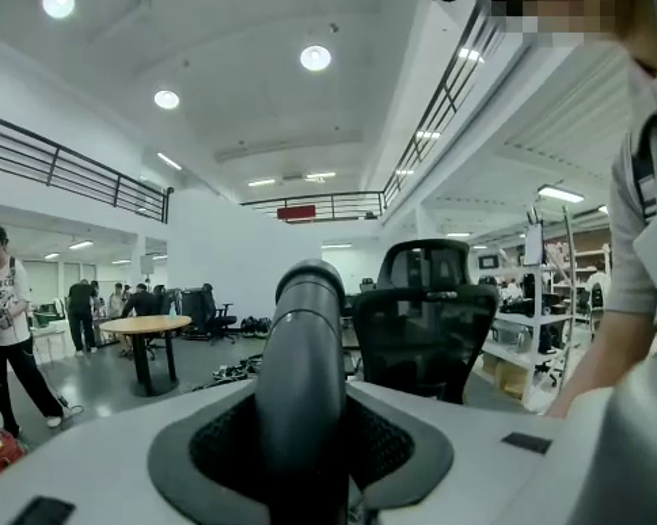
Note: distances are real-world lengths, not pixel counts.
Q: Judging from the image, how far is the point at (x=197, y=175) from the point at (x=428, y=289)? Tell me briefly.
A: I get 7.67 m.
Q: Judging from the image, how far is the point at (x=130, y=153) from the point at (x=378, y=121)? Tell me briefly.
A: I get 6.52 m.
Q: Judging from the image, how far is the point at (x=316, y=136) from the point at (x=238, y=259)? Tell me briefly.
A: I get 4.81 m.
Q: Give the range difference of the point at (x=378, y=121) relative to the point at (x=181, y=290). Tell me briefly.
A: That's about 1.78 m.
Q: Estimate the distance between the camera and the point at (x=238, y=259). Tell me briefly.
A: It's about 4.17 m away.
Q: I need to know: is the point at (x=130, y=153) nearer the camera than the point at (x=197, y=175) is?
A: yes
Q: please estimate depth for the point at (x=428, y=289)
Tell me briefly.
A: The depth is 0.59 m.
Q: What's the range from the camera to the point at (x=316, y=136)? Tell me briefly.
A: Maybe 6.20 m.
